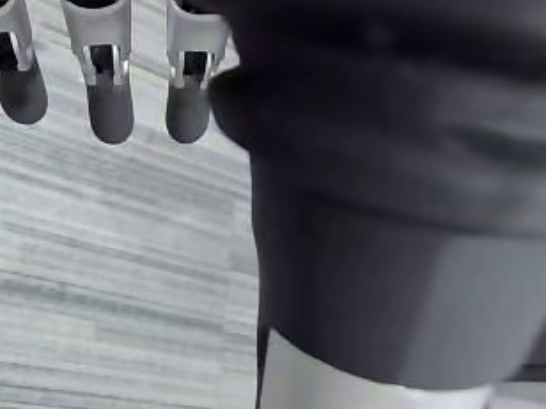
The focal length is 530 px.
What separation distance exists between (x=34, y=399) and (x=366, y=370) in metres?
0.64

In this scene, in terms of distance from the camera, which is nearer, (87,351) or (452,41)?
(452,41)

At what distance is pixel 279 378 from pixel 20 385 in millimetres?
616

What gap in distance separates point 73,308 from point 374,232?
0.65 meters

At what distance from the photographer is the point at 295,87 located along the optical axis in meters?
0.06

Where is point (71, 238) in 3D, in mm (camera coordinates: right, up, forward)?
(-259, -43, 661)

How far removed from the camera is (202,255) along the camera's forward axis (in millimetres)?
779

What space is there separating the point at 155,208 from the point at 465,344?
0.70 m

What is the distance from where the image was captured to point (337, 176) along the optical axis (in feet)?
0.20

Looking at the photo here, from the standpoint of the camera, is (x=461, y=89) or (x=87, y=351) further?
(x=87, y=351)

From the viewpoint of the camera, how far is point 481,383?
0.254 feet

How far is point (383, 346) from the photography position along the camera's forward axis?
72 millimetres

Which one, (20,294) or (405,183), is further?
(20,294)

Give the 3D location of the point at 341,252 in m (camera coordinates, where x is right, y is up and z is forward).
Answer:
(0.008, -0.006, 0.068)

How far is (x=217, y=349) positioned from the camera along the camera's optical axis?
2.504ft

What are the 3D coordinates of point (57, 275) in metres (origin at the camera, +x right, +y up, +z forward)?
(-0.270, -0.089, 0.641)

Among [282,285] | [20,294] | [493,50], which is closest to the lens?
[493,50]

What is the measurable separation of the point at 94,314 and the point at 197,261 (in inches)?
6.75

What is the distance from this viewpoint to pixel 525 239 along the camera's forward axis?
64 mm

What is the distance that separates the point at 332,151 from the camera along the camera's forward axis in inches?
2.44

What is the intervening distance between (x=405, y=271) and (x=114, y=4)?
0.10 meters

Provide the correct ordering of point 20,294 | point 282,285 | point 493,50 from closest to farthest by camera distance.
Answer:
point 493,50
point 282,285
point 20,294

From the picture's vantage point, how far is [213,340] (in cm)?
76.2
